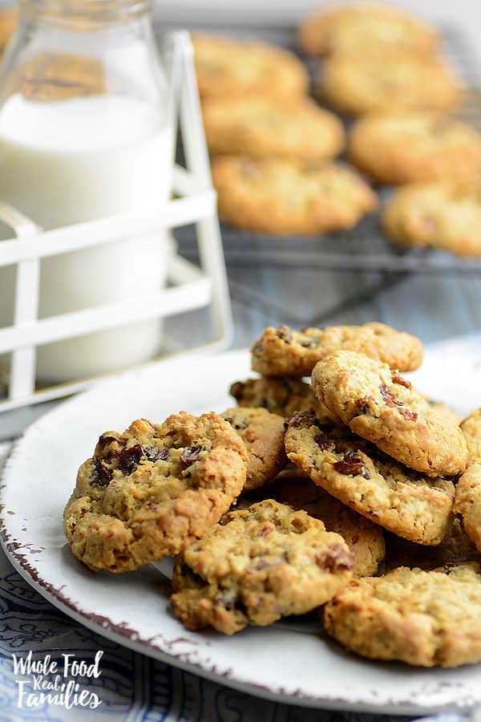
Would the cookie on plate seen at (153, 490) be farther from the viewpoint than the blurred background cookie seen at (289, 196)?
No.
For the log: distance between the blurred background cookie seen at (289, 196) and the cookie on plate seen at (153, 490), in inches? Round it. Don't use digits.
Ten inches.
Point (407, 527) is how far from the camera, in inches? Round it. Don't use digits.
Seventeen inches.
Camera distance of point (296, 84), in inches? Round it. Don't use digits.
Thirty inches.
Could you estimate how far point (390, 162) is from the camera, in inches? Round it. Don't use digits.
Twenty-seven inches.
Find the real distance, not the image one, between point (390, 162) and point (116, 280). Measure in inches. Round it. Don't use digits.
Eight inches.
